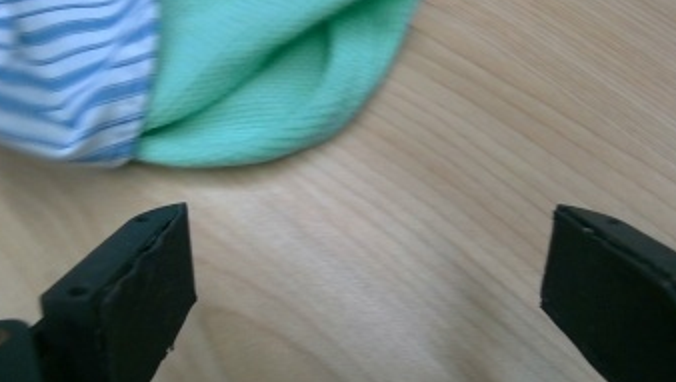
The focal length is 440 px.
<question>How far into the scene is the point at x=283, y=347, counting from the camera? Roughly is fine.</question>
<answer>112 millimetres</answer>
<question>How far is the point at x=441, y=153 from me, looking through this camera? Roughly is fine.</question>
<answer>137 millimetres</answer>
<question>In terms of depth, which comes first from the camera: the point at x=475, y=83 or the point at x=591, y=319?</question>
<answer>The point at x=591, y=319</answer>
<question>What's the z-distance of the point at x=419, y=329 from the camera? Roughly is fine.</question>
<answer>115 millimetres</answer>
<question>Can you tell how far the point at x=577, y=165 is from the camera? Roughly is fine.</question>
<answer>138 millimetres</answer>
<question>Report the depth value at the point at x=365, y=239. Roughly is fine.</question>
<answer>124 millimetres</answer>
